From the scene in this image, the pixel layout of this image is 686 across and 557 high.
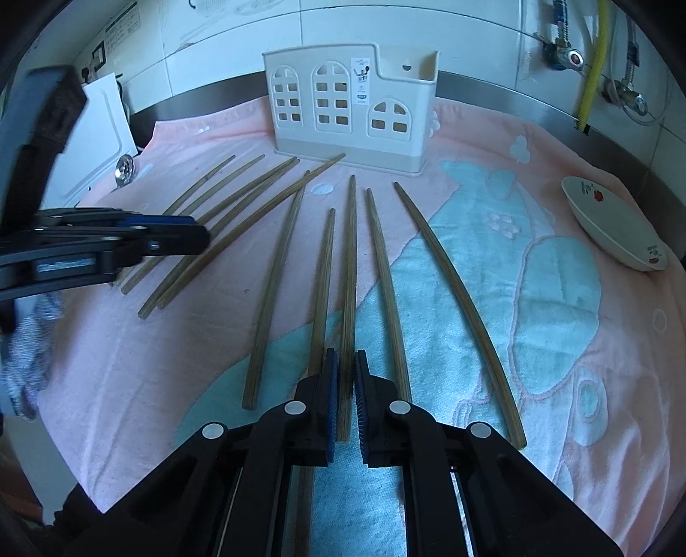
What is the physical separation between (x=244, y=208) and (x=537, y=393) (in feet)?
0.87

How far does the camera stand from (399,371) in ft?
0.41

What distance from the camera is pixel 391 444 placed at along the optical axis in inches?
2.49

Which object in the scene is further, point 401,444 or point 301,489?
point 301,489

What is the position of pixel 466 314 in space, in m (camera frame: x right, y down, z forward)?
(0.074, 0.014, 0.144)

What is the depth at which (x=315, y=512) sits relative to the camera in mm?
83

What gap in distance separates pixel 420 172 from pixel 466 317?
0.19m

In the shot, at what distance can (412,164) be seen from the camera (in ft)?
0.81

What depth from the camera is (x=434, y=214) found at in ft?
0.69

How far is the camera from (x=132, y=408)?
4.25 inches

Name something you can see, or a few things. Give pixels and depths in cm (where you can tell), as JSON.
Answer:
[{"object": "towel", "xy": [557, 266], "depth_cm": 16.9}, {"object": "small dish", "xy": [613, 232]}]

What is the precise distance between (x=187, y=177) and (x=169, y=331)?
252mm

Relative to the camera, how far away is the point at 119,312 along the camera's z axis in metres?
0.15

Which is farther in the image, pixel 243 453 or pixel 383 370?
pixel 383 370

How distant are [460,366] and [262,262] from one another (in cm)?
14.3

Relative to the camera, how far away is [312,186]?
0.24 metres

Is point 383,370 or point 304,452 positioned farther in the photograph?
point 383,370

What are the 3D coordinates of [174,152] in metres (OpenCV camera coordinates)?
(-0.307, -0.254, 0.361)
